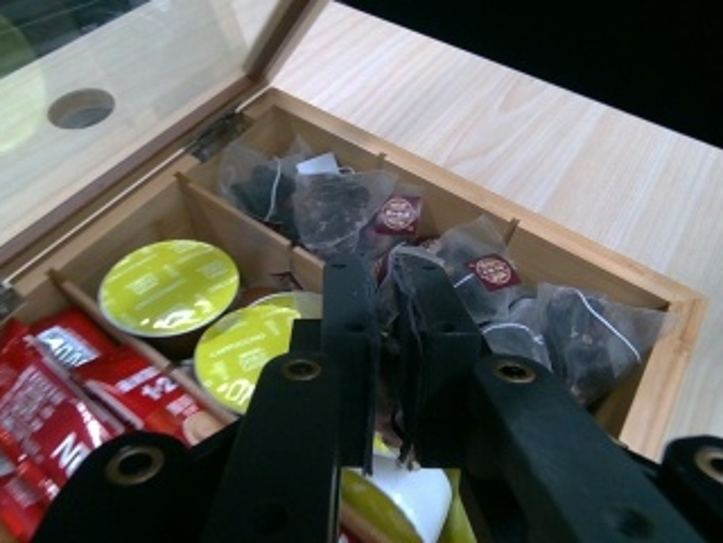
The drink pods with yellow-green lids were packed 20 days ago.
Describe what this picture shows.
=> A black gripper reaches into an open, divided box holding mesh tea bags, round pods with yellow-green lids and red packets, on a pale wood-grain surface.
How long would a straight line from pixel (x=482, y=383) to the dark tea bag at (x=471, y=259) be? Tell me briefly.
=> About 155 mm, straight-line.
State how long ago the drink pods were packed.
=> The drink pods were packed 20 days ago.
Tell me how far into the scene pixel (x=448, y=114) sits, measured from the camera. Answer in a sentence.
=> Pixel (x=448, y=114) sits about 380 mm away.
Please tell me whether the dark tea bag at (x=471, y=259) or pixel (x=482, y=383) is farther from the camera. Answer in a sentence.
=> That would be the dark tea bag at (x=471, y=259).
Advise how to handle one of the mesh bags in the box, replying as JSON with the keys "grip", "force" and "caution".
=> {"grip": "pinch the mesh bag between the fingertips", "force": "light", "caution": "avoid tearing the mesh or snagging the string on neighbouring bags"}
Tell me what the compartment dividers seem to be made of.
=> The dividers seem to be made of wood.
